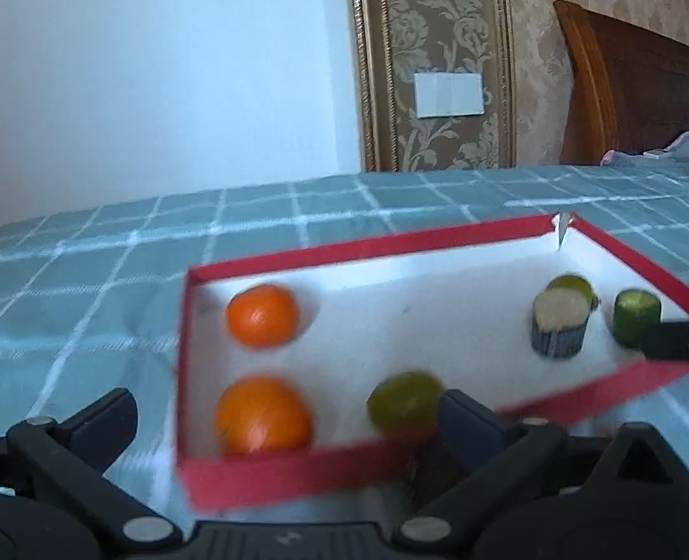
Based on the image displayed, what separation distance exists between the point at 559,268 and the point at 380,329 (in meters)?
0.17

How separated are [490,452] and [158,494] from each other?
5.67 inches

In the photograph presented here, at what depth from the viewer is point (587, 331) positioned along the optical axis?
0.916ft

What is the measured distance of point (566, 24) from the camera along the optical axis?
3.237 ft

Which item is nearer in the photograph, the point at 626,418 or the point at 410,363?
the point at 626,418

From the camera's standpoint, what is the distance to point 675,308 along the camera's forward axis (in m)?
0.27

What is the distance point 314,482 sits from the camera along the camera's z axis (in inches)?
6.73

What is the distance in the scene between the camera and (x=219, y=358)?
0.885 ft

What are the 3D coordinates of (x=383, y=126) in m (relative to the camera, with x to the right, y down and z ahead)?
(0.077, -0.282, 0.846)

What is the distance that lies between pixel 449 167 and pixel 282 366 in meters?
0.79

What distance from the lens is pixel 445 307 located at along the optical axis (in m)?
0.31

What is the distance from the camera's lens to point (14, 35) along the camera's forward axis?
58.5 centimetres

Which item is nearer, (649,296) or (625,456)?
(625,456)

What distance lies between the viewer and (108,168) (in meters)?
0.75

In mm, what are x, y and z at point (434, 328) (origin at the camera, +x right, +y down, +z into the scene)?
(56, 30, 291)

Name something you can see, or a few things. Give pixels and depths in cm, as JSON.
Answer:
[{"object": "red tray", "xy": [275, 477], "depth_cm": 16.5}]

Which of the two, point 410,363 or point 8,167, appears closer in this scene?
point 410,363

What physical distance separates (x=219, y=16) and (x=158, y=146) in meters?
0.26
